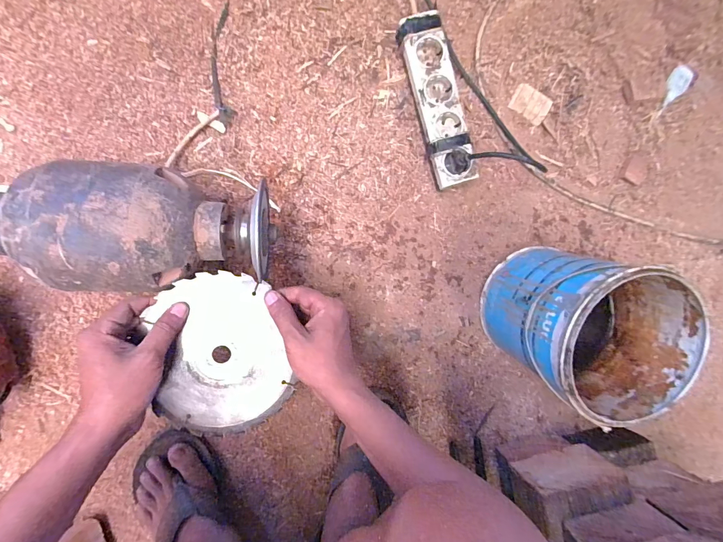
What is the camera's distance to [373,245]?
0.566 meters

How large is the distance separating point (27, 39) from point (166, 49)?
0.605ft

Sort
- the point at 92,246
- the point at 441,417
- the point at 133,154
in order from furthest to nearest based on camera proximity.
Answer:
the point at 441,417 > the point at 133,154 > the point at 92,246

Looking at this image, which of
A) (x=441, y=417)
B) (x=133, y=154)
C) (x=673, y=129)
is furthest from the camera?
(x=673, y=129)

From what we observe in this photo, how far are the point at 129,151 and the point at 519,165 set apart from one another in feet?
1.982

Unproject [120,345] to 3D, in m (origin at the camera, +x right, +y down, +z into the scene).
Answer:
(-0.227, 0.070, 0.341)

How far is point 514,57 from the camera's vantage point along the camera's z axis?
60.7 cm

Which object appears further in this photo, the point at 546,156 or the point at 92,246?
the point at 546,156

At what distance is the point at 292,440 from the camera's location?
21.83 inches

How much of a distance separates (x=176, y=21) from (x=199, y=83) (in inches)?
3.94

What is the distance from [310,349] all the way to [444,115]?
1.322 ft

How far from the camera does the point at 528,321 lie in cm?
45.2

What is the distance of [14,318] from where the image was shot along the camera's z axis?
19.32 inches

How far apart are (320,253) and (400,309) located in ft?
0.498

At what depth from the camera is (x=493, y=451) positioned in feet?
1.964

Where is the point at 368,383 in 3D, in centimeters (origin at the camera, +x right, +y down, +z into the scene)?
(1.1, 17.8, 57.2)

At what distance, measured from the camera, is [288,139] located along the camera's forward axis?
546 mm

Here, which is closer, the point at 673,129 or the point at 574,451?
the point at 574,451

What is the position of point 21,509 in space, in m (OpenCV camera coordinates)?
(-0.260, 0.183, 0.277)

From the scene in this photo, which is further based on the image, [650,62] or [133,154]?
[650,62]

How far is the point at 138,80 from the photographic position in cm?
52.2

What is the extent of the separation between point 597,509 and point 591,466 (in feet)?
0.189

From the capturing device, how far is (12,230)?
0.326 meters
